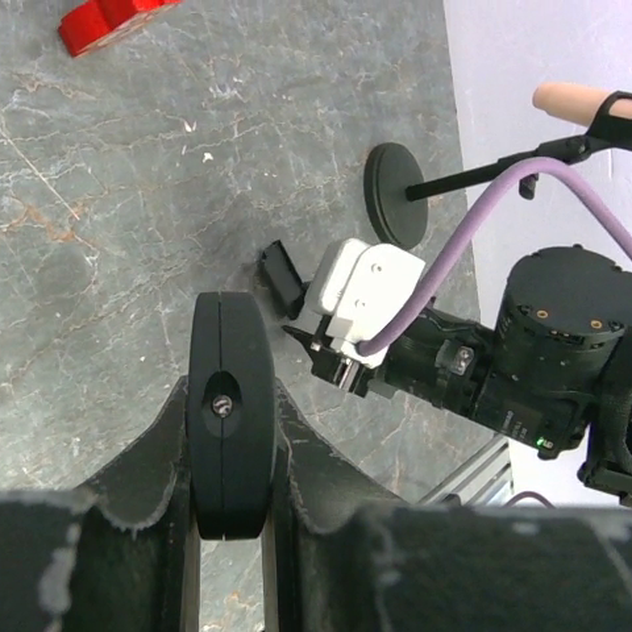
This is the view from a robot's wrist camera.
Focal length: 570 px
1. Determine the physical width of the remote.
about 14 millimeters
2. How far does the remote extend at its longest?
about 41 millimeters
